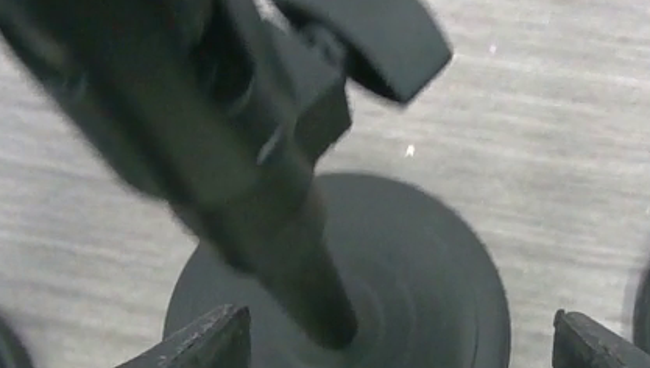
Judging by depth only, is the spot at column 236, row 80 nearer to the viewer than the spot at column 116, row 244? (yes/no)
Yes.
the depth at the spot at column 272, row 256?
11.3 cm.
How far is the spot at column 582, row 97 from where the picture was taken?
24.6 cm.
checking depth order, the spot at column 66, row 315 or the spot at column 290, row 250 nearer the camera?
The spot at column 290, row 250.
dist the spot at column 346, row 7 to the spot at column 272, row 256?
4.2 cm.
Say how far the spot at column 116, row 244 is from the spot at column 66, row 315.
2.9 cm.
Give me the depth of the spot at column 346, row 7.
9.6 cm.
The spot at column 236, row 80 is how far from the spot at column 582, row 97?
19.8 cm.
